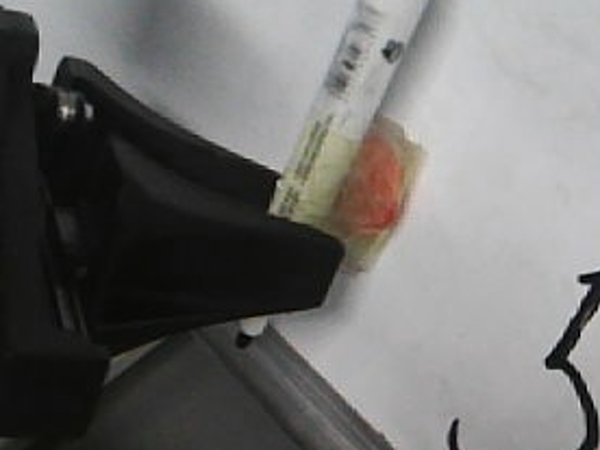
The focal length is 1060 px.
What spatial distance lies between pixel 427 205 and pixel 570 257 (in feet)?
0.157

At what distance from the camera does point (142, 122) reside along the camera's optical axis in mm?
288

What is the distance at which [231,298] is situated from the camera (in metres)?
0.272

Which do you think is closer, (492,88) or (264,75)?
(492,88)

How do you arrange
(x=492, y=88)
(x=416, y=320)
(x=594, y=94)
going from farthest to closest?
(x=416, y=320), (x=492, y=88), (x=594, y=94)

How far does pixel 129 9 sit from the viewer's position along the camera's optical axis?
38.6 centimetres

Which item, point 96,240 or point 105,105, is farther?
point 105,105

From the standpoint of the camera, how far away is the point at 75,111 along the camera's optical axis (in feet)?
0.923

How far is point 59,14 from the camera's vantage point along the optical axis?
41.8 centimetres

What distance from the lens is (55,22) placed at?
0.420m

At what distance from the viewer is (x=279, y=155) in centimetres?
33.3

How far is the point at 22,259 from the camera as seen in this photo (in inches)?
8.72

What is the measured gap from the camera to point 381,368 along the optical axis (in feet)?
1.023

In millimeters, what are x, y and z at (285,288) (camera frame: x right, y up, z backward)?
(-4, -16, -278)

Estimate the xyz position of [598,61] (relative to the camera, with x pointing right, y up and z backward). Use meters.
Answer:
(0.072, 0.040, -0.252)

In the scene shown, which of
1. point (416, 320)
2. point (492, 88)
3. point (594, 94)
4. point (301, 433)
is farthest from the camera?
point (301, 433)

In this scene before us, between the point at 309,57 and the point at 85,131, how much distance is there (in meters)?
0.073

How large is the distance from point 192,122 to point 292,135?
0.049 meters

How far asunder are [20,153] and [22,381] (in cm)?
5.5

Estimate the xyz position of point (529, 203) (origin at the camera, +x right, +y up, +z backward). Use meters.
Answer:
(0.059, 0.006, -0.269)

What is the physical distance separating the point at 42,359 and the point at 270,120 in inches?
5.60

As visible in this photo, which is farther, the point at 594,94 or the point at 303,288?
the point at 303,288
